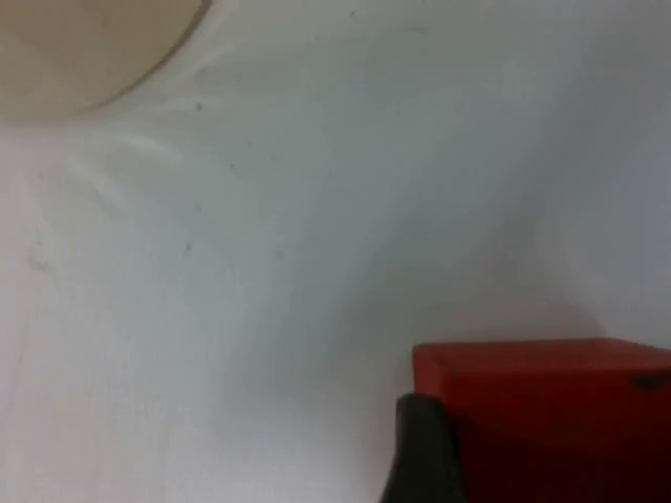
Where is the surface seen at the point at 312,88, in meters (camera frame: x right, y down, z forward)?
(-0.006, -0.047, 0.164)

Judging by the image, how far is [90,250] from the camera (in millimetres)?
165

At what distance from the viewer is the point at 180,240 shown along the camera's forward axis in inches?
6.47

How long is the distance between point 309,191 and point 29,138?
7.2cm

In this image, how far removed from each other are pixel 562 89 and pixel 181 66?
9.7 cm

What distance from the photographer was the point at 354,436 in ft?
0.515

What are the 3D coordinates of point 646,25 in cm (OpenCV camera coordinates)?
(7.9, -6.2, 16.3)

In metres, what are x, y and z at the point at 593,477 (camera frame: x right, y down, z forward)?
(0.045, 0.036, 0.112)

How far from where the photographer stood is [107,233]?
16.5 cm

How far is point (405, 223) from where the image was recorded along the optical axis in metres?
0.163

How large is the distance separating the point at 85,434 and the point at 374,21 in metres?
0.128

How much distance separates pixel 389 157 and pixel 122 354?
85 mm

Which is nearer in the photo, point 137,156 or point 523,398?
point 523,398

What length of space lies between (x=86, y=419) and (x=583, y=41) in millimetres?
157

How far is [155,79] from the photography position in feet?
0.541

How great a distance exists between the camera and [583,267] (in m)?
0.159

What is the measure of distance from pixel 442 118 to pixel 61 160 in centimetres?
9.8

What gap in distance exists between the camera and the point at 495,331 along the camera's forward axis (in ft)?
0.523

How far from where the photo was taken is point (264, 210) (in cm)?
16.4

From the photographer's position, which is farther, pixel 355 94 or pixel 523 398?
pixel 355 94
